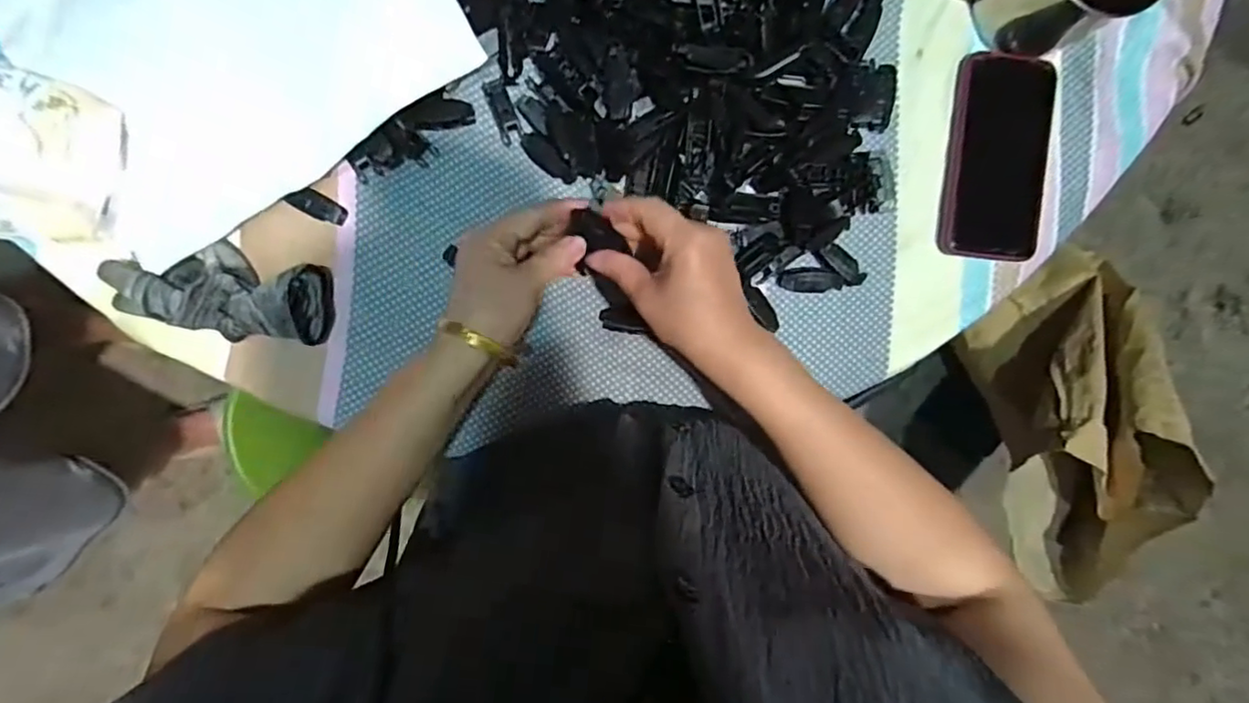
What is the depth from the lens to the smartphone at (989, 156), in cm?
49.8
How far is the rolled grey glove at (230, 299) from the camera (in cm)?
44.3
